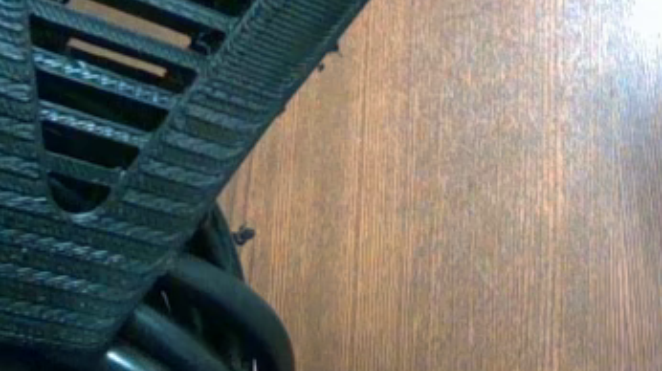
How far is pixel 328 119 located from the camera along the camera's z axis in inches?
15.97

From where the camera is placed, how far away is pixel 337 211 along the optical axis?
0.385m

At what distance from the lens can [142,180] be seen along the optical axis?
2.55 inches

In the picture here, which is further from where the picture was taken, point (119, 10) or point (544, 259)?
point (544, 259)

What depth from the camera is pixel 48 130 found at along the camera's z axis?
0.062 m

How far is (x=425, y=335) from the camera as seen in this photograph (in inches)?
13.68

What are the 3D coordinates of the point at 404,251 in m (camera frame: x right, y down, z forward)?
(0.041, 0.038, 0.365)

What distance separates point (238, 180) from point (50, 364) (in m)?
0.344

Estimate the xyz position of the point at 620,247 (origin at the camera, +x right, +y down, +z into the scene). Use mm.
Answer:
(142, 32, 332)

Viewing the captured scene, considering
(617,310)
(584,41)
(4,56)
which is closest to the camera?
(4,56)

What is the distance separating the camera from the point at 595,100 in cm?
35.8

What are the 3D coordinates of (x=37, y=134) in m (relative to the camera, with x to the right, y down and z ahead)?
(-0.029, -0.005, 0.059)

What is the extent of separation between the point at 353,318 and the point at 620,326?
13.4 centimetres

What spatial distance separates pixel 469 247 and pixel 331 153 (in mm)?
102

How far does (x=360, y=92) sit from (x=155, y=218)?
344 mm

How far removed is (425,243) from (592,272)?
0.274ft

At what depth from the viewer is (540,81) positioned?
0.370 metres

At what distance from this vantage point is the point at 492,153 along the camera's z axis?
0.366m

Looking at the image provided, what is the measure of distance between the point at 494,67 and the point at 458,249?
0.353ft

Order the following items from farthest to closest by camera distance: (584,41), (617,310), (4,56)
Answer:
(584,41), (617,310), (4,56)

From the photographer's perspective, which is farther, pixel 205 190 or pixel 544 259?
pixel 544 259

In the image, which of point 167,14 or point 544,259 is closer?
point 167,14

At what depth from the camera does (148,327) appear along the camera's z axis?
0.075m
